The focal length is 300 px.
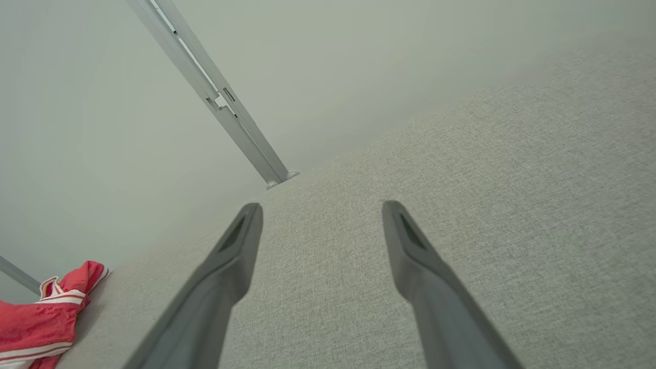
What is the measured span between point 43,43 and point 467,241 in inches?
35.45

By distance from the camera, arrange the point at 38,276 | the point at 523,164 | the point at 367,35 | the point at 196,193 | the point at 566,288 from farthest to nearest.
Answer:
the point at 38,276 → the point at 196,193 → the point at 367,35 → the point at 523,164 → the point at 566,288

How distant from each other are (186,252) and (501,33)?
74.8 centimetres

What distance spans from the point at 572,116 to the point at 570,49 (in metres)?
0.177

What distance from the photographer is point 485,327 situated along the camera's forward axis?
65 millimetres

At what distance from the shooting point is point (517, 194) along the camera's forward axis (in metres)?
0.249

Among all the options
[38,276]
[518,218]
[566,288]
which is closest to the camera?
[566,288]

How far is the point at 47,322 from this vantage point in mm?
376

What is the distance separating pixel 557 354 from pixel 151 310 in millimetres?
408

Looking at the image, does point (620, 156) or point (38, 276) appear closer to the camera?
point (620, 156)

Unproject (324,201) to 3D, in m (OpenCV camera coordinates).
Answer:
(-0.004, 0.021, 0.368)

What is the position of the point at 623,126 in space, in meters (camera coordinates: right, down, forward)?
(0.246, -0.049, 0.254)

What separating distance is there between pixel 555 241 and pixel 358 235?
0.150m

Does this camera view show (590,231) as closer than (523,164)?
Yes

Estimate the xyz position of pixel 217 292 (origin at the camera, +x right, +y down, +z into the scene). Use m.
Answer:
(-0.028, 0.027, 0.073)

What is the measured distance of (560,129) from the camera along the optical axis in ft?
0.930

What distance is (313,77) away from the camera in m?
0.685

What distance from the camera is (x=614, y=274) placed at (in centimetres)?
17.7

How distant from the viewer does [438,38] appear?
25.65 inches

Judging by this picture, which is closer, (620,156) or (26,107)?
(620,156)

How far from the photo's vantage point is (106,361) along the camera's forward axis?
329 millimetres

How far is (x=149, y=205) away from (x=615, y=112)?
39.18 inches

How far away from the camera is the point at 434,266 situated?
8.1cm
